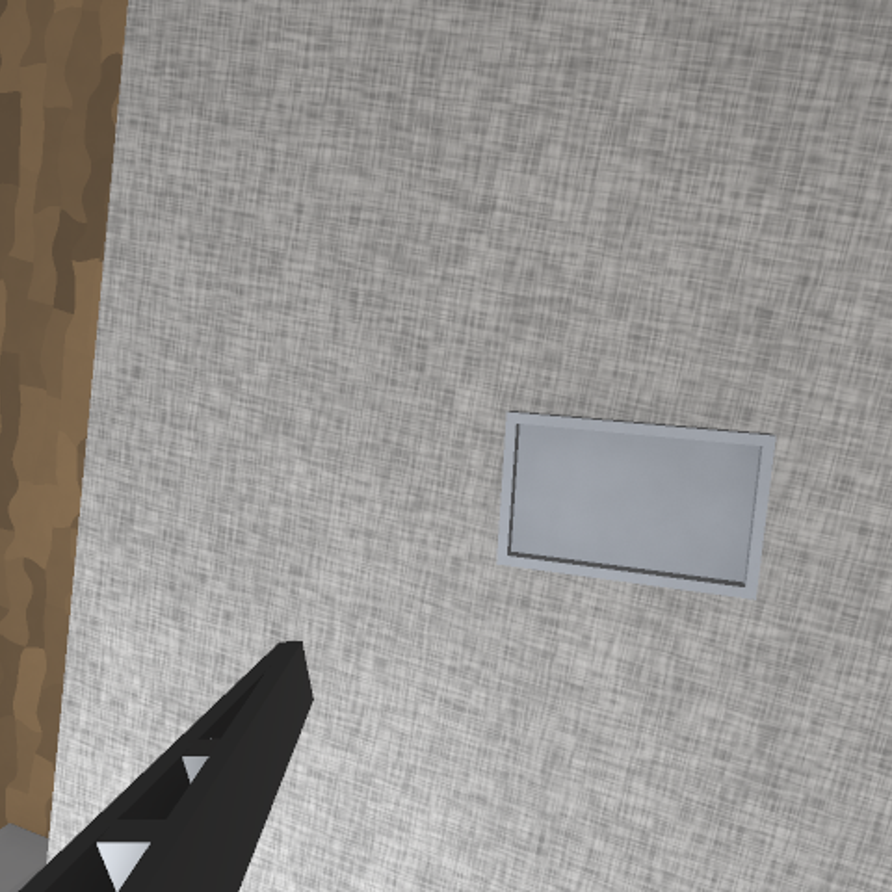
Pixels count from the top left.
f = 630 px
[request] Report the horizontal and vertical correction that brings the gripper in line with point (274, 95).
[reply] Adjust 14.2 centimetres left and 11.5 centimetres up.
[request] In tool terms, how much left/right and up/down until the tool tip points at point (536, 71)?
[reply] 1.5 centimetres left and 12.2 centimetres up.
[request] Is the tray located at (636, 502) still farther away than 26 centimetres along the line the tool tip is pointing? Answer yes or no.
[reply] no
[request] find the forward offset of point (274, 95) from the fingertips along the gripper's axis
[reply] About 26.1 centimetres along the axis.
